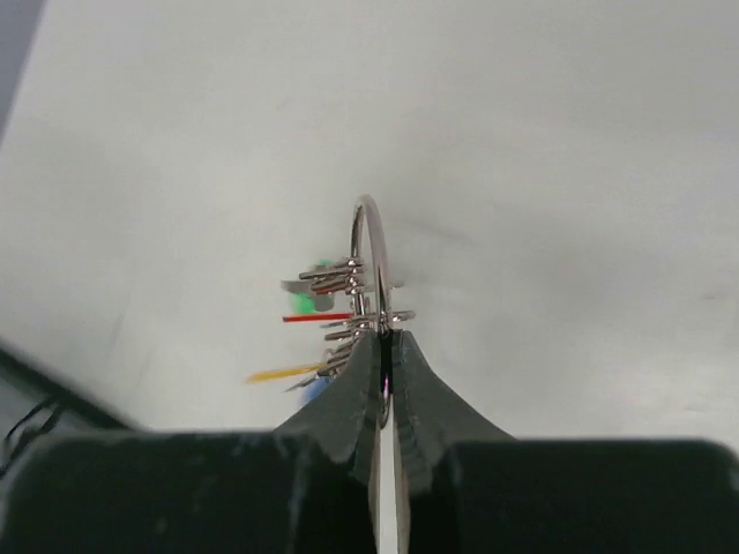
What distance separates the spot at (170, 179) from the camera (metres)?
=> It's about 0.404 metres away.
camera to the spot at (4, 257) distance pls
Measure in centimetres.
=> Roughly 47.1 centimetres.
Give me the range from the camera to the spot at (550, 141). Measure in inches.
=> It's 11.6 inches away.
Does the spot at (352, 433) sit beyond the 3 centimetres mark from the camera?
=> yes
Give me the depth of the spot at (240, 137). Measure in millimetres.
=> Around 381 millimetres.
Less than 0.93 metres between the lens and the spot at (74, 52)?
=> yes
